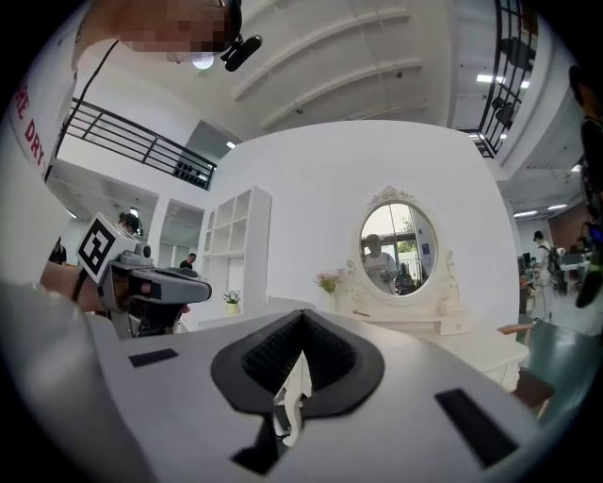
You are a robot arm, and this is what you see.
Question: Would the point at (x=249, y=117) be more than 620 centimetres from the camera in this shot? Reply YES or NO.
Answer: NO

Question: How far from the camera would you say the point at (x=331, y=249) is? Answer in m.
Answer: 0.980

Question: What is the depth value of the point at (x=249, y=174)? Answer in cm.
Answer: 190.2

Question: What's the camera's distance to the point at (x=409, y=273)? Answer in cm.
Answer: 70.2

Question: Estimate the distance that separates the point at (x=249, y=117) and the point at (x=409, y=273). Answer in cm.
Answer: 537.2

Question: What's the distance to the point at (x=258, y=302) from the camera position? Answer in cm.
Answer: 117.4

